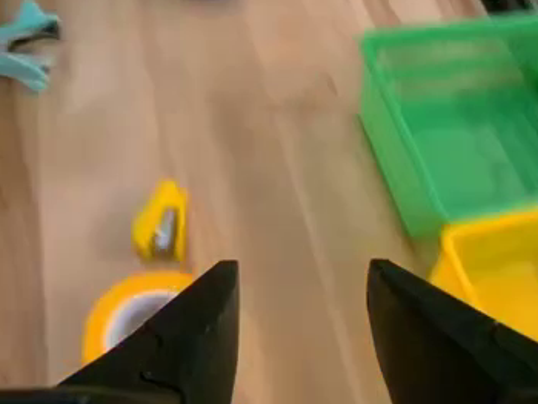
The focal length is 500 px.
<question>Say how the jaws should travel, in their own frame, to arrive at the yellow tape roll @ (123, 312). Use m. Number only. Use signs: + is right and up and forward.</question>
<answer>[-0.071, -0.068, 0.087]</answer>
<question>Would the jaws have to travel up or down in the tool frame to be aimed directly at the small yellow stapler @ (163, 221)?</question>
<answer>down</answer>
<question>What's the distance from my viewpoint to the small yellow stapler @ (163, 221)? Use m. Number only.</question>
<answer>0.246</answer>
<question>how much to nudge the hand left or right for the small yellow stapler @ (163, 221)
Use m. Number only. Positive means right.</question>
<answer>-0.060</answer>
